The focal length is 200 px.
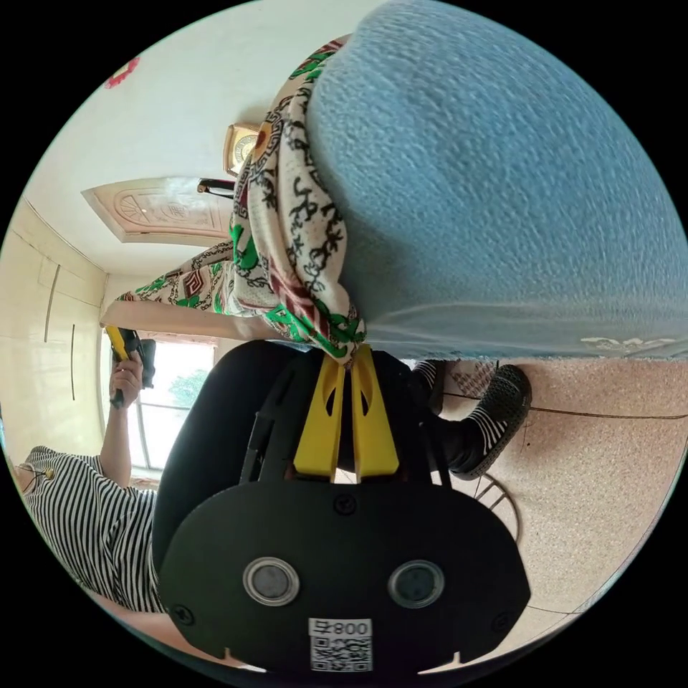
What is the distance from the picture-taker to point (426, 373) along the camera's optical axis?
516 millimetres

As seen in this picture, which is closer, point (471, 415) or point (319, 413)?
point (319, 413)

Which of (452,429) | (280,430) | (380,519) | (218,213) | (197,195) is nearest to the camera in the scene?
(380,519)

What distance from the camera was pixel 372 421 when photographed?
0.242 feet

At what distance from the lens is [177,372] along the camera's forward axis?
8.204 feet

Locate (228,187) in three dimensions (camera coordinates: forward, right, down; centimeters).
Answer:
(90.6, -72.5, -103.0)

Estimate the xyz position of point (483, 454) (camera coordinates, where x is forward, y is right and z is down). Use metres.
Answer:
(0.331, 0.298, 0.221)

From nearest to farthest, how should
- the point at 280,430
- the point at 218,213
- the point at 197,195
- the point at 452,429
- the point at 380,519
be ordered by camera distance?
1. the point at 380,519
2. the point at 280,430
3. the point at 452,429
4. the point at 197,195
5. the point at 218,213

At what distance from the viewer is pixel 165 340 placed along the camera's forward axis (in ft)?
7.556

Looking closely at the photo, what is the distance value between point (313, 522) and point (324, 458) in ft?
0.077

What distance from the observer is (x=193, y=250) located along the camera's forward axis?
5.617 feet

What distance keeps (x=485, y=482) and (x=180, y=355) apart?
3561 millimetres

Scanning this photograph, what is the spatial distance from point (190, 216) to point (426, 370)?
2106mm

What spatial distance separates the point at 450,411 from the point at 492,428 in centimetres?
16.6

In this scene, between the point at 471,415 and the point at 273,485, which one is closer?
the point at 273,485

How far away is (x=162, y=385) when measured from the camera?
2409 millimetres

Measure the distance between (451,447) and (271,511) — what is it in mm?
379

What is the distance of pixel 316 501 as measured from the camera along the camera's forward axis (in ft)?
0.147

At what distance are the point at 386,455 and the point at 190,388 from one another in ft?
11.551

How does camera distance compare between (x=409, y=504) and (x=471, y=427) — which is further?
(x=471, y=427)

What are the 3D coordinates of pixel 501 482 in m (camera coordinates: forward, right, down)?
(0.331, 0.383, 0.319)

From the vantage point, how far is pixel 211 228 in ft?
4.946

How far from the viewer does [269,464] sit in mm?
59
